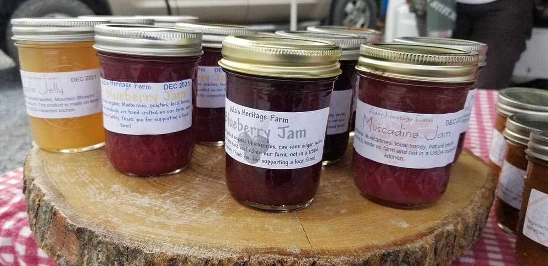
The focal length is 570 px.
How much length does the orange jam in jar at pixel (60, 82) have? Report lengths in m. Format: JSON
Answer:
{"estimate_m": 0.103}
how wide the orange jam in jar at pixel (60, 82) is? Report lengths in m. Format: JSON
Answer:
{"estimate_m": 0.059}
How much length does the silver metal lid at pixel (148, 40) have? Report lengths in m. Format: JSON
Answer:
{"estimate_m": 0.070}
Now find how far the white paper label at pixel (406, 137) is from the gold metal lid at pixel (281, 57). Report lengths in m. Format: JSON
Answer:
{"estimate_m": 0.098}
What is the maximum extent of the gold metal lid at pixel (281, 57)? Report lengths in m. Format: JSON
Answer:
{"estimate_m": 0.068}
